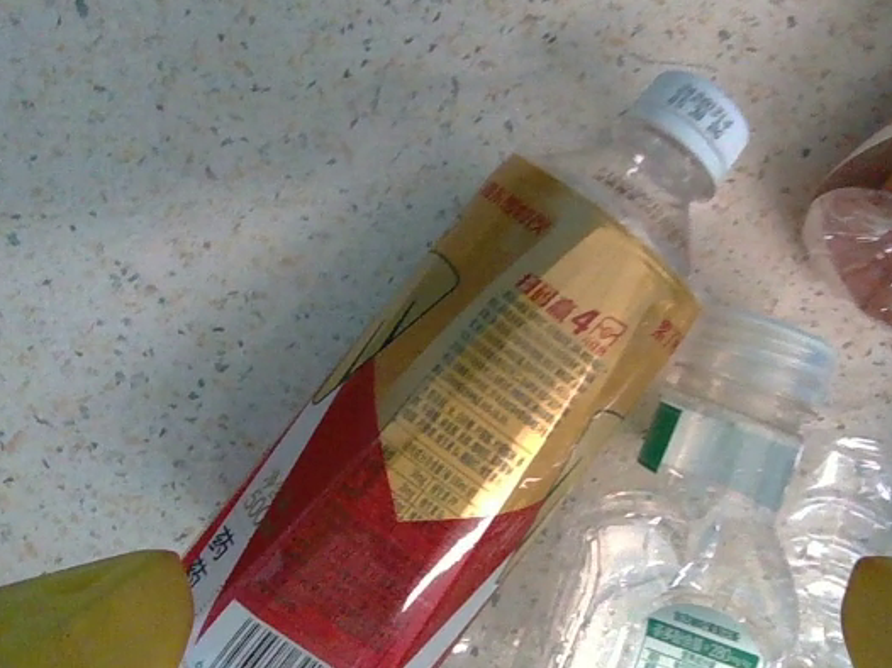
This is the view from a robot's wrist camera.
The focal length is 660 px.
> If the green-label bottle at (709, 623) swapped spots with whatever lies at the centre of the frame, would the green-label bottle at (709, 623) head right or left?
left
> Keeping the gold-and-red bottle at (457, 504) visible while masking the green-label bottle at (709, 623), from which side of the image should a card slide in: right or left?
right
